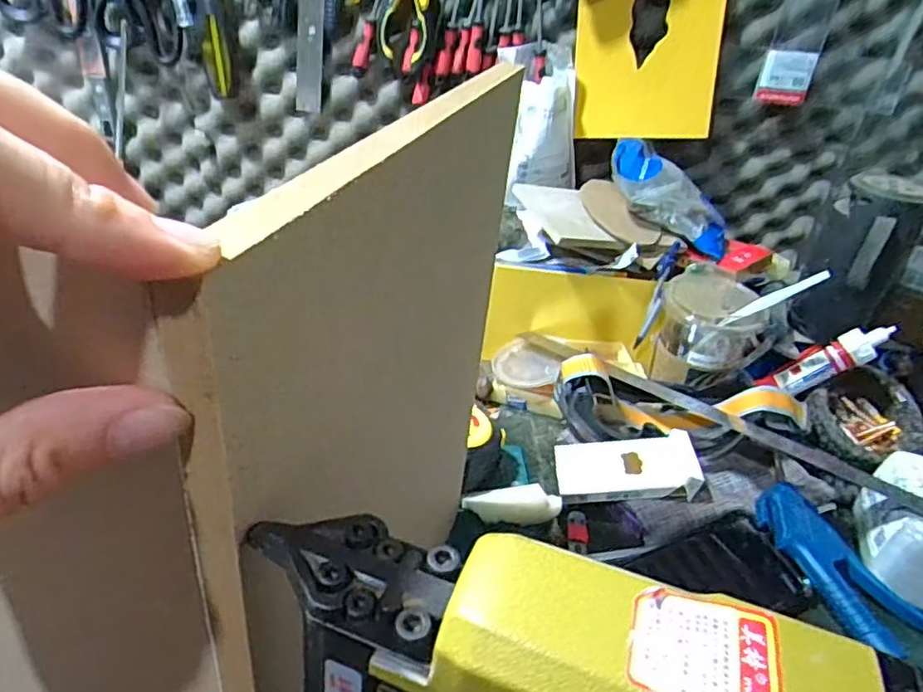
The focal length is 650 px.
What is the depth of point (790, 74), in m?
0.66
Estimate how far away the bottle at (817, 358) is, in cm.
60.3
